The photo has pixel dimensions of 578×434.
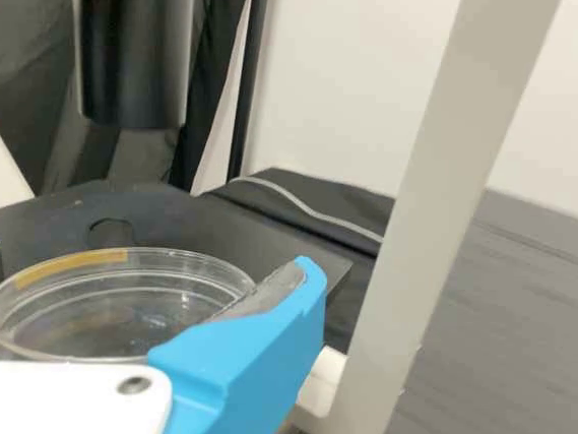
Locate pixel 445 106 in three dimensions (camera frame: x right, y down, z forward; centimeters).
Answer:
(4.7, -3.3, 13.9)

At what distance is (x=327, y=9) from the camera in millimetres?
1002

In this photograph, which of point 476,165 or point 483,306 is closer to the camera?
point 476,165

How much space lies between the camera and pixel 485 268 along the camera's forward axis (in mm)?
402

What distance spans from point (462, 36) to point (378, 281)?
79 millimetres

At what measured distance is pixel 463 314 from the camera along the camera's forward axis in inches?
12.84

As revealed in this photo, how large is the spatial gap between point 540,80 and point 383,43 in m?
0.307

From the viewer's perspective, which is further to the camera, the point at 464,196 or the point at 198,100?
the point at 198,100

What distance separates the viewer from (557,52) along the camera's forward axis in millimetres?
818

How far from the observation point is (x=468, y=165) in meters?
0.139

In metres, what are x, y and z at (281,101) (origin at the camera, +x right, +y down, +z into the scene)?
(-0.017, -0.280, 1.114)

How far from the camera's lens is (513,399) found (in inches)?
10.03

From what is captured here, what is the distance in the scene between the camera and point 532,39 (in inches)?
4.88

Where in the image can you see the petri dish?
[116,307]

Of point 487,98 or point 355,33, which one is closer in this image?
point 487,98

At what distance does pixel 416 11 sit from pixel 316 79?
25.1 centimetres

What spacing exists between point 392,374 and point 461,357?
14.5 cm

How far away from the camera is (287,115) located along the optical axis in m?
1.115
